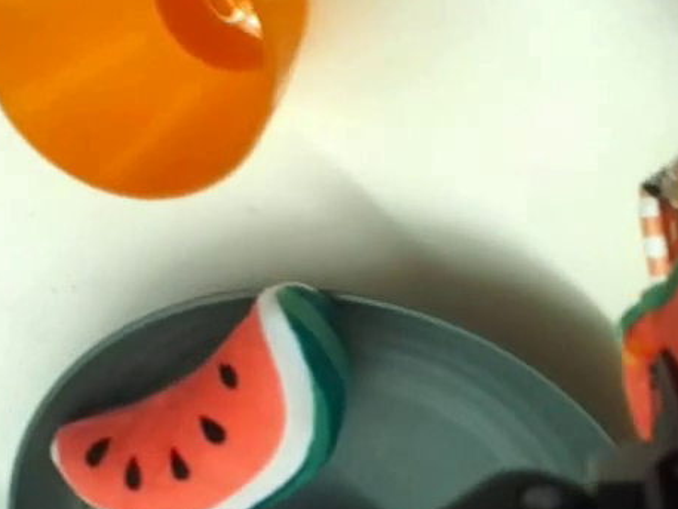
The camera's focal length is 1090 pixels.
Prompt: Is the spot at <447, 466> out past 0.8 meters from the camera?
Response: No.

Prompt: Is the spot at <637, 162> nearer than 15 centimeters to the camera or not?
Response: No.

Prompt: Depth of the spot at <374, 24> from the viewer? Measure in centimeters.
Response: 35.0 centimeters, roughly.

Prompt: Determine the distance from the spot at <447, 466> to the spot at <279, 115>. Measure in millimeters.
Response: My estimate is 145 millimeters.

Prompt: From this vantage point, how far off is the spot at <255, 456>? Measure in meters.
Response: I'd say 0.366 meters.

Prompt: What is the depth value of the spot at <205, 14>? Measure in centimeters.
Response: I'd say 36.5 centimeters.

